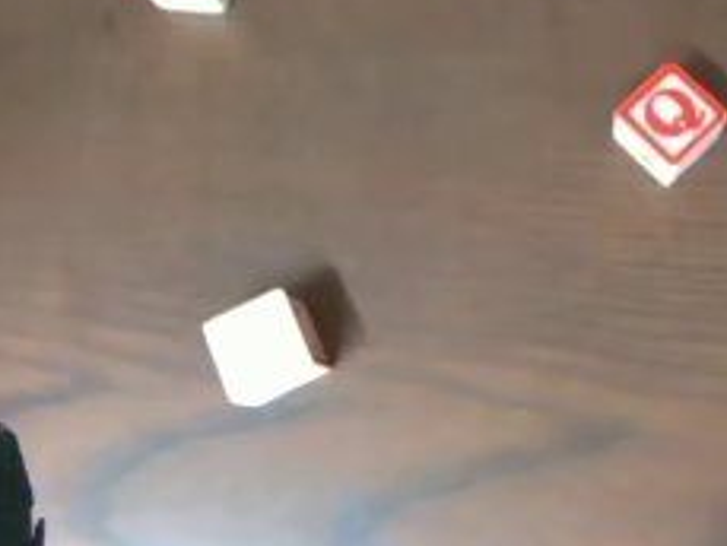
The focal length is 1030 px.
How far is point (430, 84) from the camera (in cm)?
41.3
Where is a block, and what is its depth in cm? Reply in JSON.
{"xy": [671, 115], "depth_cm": 37.3}
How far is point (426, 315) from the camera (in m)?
0.39
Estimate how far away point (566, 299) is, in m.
0.39
